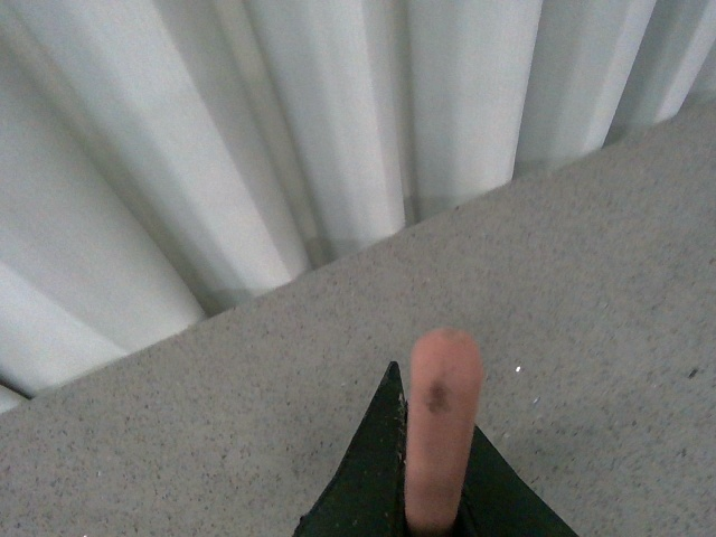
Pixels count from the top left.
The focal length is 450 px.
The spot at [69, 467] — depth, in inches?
13.8 inches.
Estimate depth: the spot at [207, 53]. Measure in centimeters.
26.3 centimeters.
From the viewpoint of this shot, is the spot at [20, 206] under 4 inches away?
No.
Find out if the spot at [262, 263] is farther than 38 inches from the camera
No.
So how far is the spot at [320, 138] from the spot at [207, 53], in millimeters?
120 millimeters.
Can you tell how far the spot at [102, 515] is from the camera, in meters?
0.325 meters.
